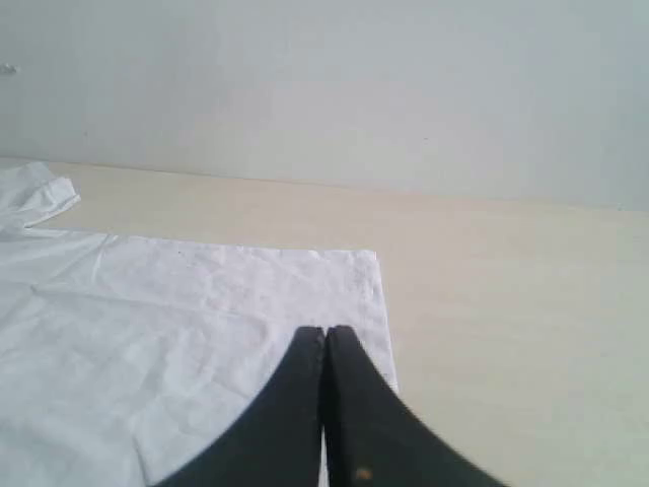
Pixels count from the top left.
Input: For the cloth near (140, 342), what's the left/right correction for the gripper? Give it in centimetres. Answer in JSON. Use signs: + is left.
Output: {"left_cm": 14.5}
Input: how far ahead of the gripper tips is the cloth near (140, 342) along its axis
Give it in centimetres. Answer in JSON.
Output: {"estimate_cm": 24.9}
